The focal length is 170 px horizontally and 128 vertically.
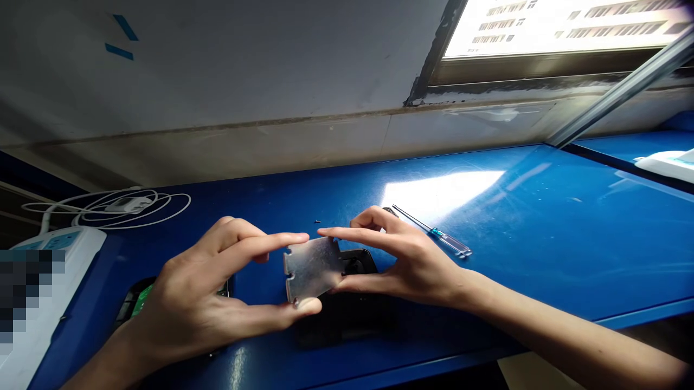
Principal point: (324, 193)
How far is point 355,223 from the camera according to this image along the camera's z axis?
0.591 feet

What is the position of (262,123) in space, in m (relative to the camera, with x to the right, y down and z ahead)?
(-0.123, -0.185, 0.338)

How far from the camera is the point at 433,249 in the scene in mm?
146

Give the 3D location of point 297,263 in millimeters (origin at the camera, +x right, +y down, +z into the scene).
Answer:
(-20, 67, 124)

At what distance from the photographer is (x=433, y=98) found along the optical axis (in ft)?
1.168

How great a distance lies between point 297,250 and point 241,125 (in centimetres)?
34.7

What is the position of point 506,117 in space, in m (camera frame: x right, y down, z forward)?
(0.643, -0.357, 0.604)

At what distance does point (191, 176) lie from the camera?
41.4 cm

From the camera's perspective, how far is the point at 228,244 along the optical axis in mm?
115

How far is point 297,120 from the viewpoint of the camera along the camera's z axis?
0.345m

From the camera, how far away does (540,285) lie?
202 mm

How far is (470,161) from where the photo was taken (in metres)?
0.404

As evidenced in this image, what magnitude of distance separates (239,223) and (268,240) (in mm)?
26

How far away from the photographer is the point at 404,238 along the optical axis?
0.147m
